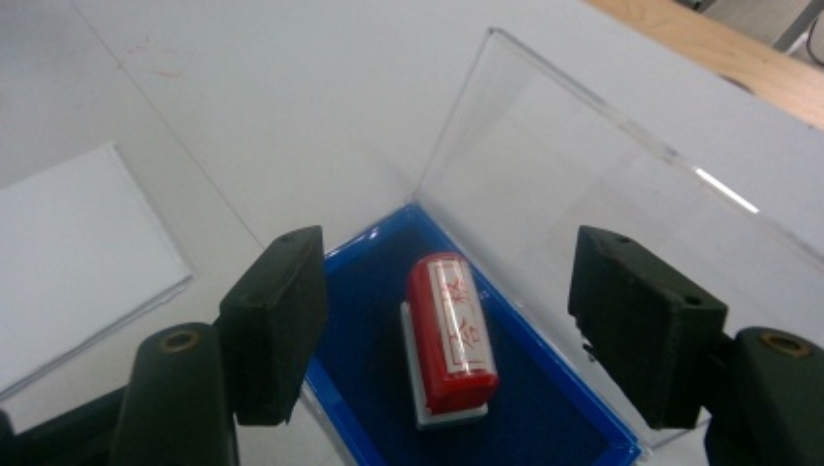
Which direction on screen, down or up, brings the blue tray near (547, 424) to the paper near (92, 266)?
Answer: up
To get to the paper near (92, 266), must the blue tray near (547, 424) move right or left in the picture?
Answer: left
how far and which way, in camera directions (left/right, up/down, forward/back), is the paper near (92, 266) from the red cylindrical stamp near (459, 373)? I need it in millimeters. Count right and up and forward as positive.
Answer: [-160, 26, 66]
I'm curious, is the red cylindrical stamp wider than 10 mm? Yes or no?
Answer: Yes.
